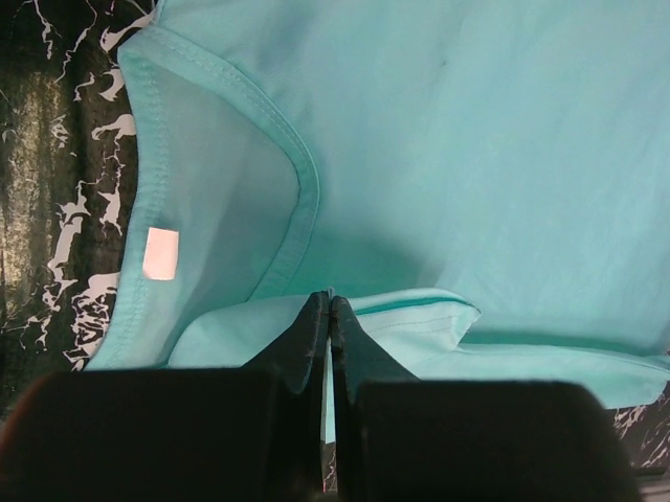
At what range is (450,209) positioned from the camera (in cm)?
27.3

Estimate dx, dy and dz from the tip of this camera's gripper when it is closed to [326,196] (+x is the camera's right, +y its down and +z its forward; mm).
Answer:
(-4, -53, 83)

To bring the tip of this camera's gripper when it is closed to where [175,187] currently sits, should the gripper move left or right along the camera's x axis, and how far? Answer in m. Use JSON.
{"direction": "left", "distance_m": 0.077}

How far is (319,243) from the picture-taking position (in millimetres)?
240

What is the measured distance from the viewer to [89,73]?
170mm

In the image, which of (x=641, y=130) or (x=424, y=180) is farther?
(x=641, y=130)

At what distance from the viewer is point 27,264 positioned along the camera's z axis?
186 millimetres

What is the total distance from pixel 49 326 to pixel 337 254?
155mm

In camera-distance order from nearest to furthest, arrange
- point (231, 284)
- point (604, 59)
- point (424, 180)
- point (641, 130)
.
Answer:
point (231, 284)
point (424, 180)
point (604, 59)
point (641, 130)

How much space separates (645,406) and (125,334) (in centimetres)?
61.1

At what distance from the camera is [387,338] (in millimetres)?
259

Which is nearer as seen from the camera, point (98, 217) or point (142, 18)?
point (142, 18)

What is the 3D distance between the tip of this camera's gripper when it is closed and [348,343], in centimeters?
5.3

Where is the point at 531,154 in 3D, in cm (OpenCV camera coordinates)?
(13.7, -7.1, 28.4)

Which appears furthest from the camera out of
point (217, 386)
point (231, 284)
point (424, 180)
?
point (424, 180)

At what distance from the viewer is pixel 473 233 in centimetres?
28.9

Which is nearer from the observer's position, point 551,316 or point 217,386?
point 217,386

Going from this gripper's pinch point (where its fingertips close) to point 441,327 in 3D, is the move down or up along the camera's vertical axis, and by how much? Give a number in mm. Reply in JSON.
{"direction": "down", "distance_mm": 29}

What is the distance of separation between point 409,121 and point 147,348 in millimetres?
195

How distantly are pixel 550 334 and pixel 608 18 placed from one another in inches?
9.84

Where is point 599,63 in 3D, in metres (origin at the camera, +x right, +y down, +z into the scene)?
(0.182, -0.133, 0.280)

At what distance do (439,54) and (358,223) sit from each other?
4.19 inches

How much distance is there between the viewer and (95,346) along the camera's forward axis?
0.213m

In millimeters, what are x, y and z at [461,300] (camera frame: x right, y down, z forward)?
(83, 30, 270)

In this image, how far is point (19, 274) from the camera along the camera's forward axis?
186 mm

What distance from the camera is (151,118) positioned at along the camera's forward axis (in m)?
0.185

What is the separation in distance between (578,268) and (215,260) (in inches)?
12.06
